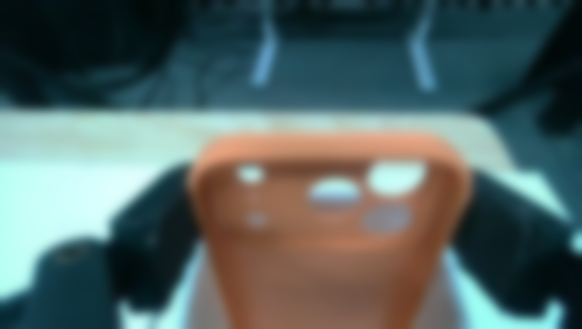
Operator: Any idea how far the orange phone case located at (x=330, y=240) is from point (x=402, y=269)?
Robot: 0.026 metres
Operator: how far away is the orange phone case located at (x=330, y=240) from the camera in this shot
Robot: 0.092 metres
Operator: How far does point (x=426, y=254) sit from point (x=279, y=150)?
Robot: 0.056 metres
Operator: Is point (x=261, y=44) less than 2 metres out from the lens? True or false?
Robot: true
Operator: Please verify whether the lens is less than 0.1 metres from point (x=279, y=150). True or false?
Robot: true
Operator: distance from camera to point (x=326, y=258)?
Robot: 0.095 metres
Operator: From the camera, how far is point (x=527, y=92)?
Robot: 0.995 metres
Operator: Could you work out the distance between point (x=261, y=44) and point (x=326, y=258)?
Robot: 1.659 metres
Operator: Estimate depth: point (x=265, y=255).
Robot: 0.096 metres
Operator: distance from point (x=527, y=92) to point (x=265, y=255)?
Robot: 1.237 metres
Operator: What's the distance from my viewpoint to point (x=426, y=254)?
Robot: 0.090 metres
